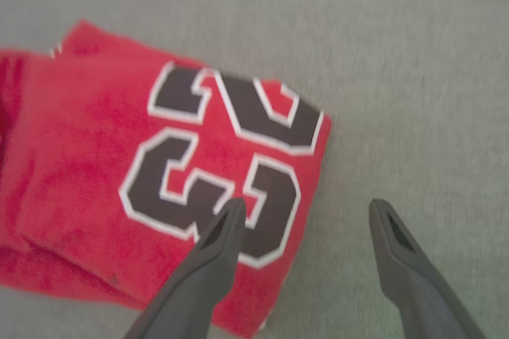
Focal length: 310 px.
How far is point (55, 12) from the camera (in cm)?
24.1
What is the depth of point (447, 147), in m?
0.180
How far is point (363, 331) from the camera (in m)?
0.150
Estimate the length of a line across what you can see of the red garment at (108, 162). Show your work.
True size ≈ 14.4 cm
Endpoints: (68, 297), (144, 46)
Apparent size = √((144 − 68)² + (297 − 46)²) = 262 px
